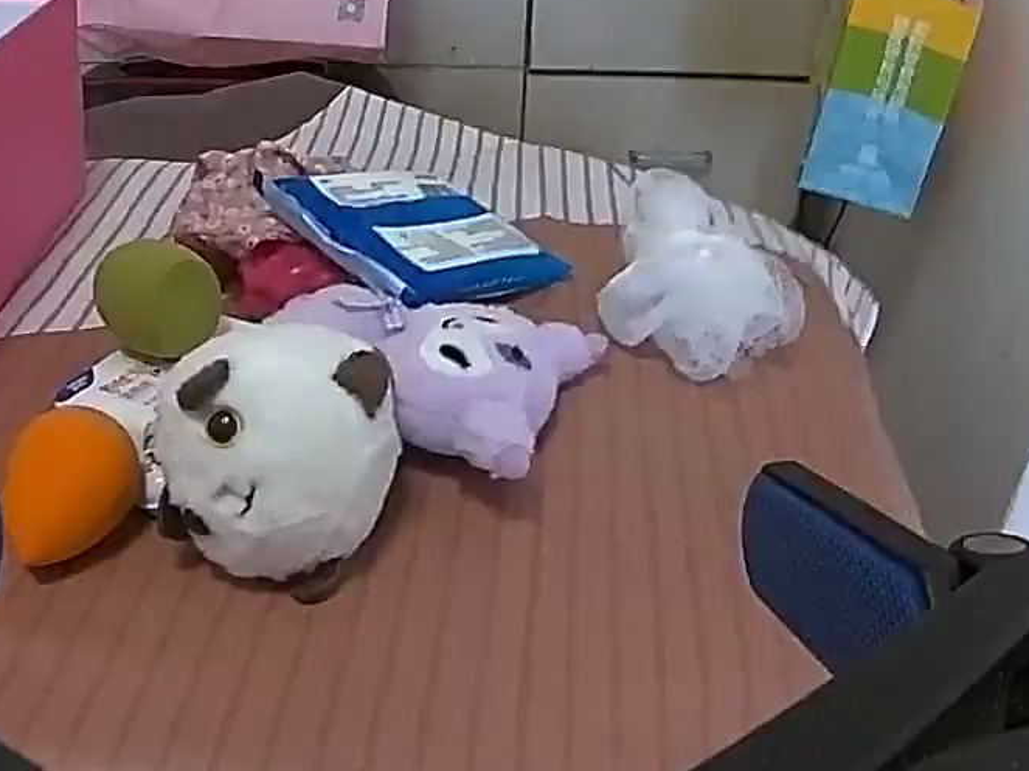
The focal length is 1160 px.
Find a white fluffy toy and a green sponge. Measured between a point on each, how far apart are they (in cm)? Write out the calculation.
White fluffy toy: at (281, 455), depth ≈ 30.2 cm
Green sponge: at (160, 297), depth ≈ 39.3 cm
Offset in the image plane ≈ 6.0 cm
Depth offset = 39.3 - 30.2 = 9.1 cm
Distance = √(offset in the image plane² + depth offset²) = √(6.0² + 9.1²) = 10.9 cm
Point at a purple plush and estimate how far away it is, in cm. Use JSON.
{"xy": [486, 371], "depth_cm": 37.3}
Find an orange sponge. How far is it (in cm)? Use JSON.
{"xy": [75, 487], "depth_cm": 31.6}
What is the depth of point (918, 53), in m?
0.803
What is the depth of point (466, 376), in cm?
37.0
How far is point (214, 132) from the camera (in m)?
0.706
